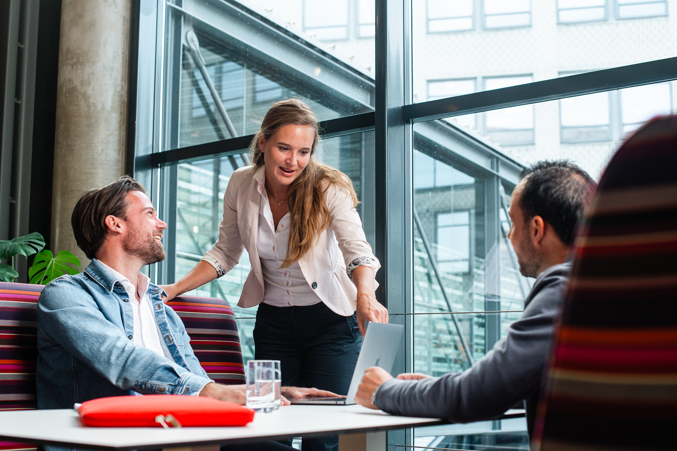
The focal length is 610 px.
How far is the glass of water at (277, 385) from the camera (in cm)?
123.1
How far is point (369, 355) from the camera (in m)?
1.421
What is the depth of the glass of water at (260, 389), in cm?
120.2
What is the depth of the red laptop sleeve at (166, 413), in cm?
92.7
